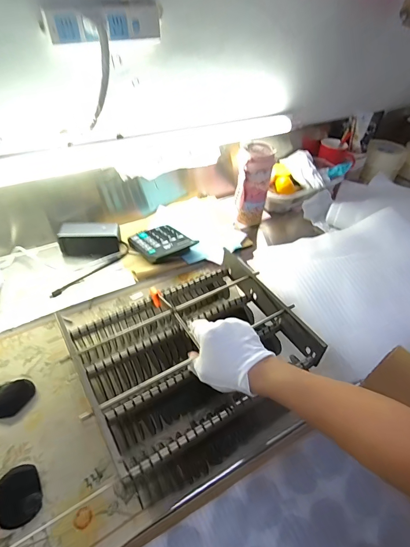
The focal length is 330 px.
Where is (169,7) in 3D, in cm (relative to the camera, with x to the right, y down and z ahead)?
(-6.5, -49.0, 60.6)

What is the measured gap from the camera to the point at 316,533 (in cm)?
45.5

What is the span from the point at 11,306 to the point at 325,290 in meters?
0.722

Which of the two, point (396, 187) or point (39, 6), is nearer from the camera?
point (39, 6)

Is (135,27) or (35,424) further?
(135,27)

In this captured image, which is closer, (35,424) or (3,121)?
(35,424)

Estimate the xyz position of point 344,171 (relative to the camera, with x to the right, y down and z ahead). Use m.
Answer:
(0.390, -0.285, 0.921)

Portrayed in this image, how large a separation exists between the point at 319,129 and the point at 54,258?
0.900 meters

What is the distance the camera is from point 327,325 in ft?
2.882

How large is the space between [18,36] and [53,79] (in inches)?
2.92

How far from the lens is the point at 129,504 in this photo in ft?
1.345

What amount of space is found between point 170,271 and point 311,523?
486mm

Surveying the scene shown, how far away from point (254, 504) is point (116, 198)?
0.754m

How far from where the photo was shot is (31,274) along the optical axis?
69.6cm

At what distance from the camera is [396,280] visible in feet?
2.569

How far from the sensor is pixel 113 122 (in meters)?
0.693

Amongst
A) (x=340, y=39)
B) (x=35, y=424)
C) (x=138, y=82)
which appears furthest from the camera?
(x=340, y=39)

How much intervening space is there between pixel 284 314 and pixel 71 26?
58.2cm

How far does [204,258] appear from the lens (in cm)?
73.5

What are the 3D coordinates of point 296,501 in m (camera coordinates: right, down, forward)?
(0.133, 0.330, 0.480)

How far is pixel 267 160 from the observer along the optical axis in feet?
2.460

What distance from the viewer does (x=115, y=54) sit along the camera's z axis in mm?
619

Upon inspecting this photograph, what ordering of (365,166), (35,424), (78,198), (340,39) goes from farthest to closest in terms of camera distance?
1. (365,166)
2. (340,39)
3. (78,198)
4. (35,424)
